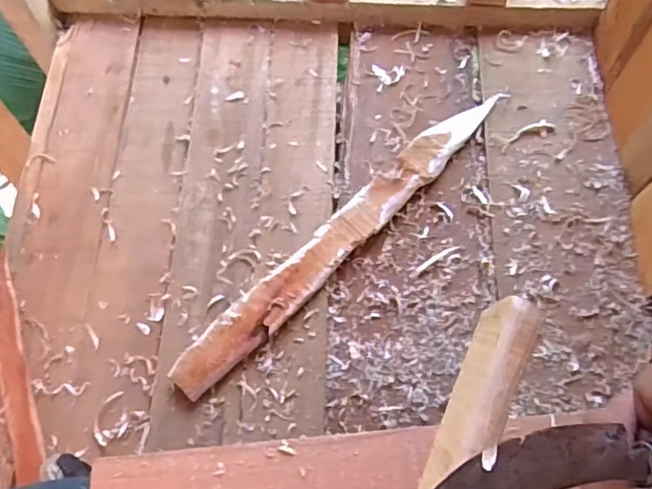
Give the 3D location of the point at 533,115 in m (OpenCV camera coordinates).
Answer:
(0.256, -0.159, 0.732)

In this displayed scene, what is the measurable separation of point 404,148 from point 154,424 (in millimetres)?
411

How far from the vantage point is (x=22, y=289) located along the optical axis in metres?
0.665

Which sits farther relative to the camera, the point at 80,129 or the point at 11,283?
the point at 80,129

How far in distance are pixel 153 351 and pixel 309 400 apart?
174 millimetres

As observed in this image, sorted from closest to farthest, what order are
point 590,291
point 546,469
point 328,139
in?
point 546,469 < point 590,291 < point 328,139

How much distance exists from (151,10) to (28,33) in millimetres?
159

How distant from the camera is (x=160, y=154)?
734 mm

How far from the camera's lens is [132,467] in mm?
361

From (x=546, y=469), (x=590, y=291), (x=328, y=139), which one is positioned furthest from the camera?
(x=328, y=139)

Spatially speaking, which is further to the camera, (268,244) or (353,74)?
(353,74)

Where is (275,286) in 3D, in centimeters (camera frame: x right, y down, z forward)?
(-5.3, 4.4, 63.4)

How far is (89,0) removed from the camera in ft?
2.602

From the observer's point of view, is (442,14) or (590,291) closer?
(590,291)

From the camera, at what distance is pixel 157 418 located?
1.987ft

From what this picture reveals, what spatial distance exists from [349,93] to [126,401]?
0.452 meters

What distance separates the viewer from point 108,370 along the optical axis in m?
0.627

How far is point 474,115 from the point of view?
28.89 inches

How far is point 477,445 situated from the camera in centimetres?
20.4

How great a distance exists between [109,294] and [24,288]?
0.311ft

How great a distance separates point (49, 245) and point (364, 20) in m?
0.487

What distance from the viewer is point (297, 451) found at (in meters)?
0.370

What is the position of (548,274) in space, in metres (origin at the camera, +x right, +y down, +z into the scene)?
(0.241, 0.033, 0.646)
